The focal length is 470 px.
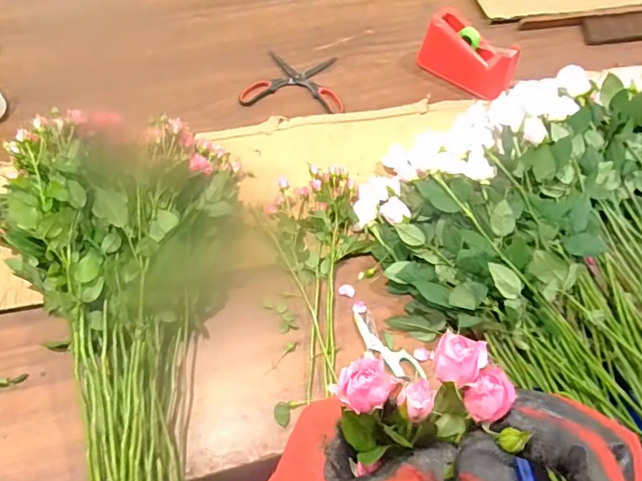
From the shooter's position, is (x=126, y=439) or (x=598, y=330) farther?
(x=598, y=330)

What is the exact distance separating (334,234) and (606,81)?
2.087 feet

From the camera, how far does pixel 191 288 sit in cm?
68.5

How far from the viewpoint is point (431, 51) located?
1.041 meters

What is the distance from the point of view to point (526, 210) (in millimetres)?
745

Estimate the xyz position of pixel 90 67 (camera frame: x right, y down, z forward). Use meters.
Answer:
(-0.516, -0.387, 1.041)

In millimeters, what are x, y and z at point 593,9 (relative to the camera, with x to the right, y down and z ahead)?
(717, -609, 1255)

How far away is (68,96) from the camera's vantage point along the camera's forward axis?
966mm

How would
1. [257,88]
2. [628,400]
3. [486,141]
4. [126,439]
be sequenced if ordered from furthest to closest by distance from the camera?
[257,88], [486,141], [628,400], [126,439]

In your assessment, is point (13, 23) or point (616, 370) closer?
point (616, 370)

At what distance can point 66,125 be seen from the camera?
684 mm

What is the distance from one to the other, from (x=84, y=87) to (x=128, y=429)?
0.749 m

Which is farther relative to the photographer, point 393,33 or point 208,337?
point 393,33

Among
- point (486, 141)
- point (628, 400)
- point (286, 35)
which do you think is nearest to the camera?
point (628, 400)

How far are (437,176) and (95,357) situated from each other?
1.830 ft

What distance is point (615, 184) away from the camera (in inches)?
32.81

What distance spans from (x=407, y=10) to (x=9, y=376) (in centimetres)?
114.5

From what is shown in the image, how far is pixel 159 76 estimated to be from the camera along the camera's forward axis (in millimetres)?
1015

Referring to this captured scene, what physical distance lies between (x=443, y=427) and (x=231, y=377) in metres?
0.485

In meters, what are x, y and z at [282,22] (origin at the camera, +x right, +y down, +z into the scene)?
(-0.094, -0.534, 1.147)

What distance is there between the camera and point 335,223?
76.1cm

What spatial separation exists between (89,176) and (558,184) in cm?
71.3

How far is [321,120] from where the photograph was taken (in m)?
0.950
